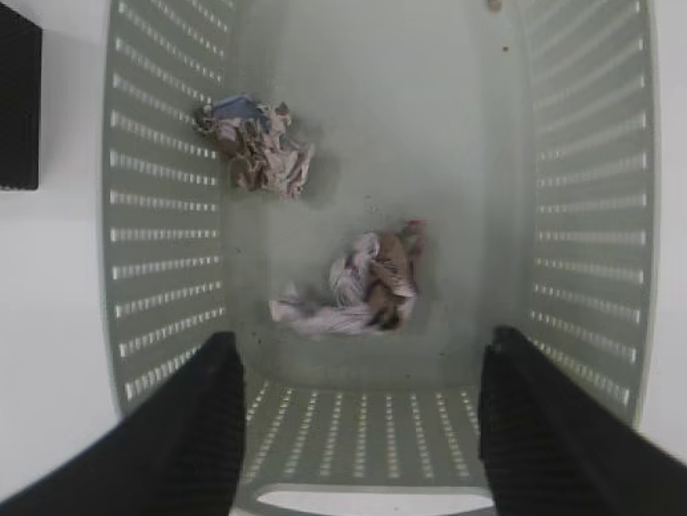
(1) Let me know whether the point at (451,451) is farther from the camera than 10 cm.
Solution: yes
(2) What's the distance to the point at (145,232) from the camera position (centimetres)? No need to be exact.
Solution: roughly 21 cm
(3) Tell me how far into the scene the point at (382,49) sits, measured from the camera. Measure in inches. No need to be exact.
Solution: roughly 11 in
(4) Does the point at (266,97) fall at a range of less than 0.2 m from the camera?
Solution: no
